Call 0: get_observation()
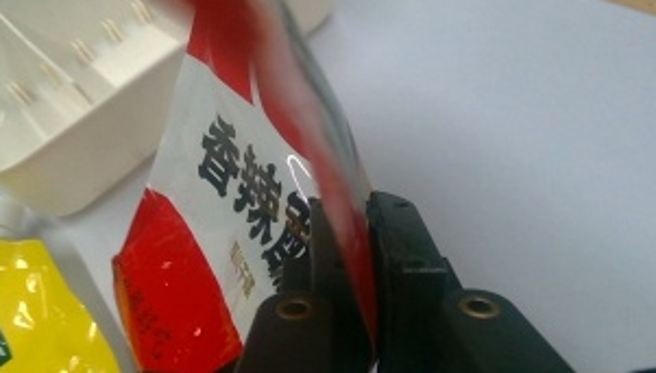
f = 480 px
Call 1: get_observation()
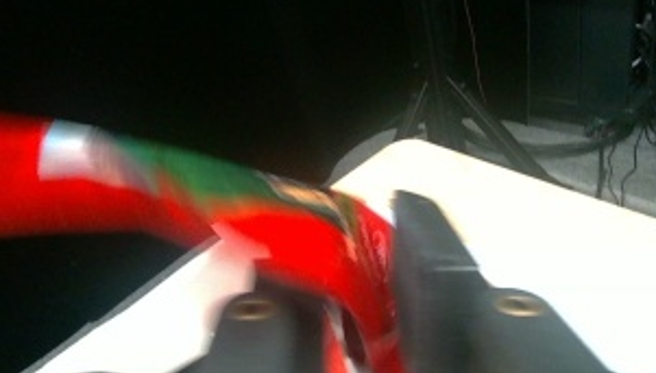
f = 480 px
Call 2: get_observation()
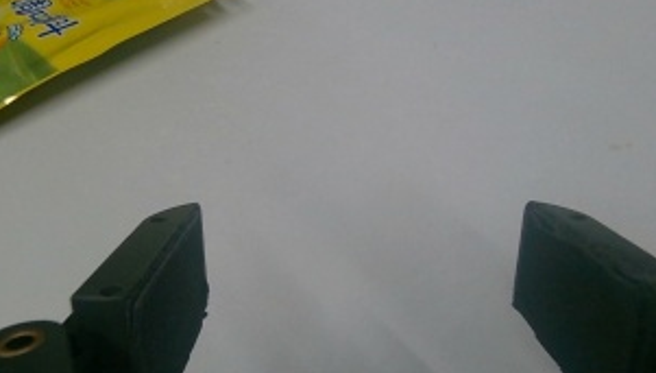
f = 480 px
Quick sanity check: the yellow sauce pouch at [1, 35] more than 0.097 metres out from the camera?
Yes

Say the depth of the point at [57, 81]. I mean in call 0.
0.320 metres

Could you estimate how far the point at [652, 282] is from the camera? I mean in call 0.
0.172 metres

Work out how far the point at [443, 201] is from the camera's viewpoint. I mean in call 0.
0.210 metres

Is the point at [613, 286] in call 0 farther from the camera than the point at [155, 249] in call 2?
Yes

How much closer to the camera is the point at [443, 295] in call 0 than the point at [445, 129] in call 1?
1.223 metres

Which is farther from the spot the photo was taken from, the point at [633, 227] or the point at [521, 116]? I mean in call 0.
The point at [521, 116]

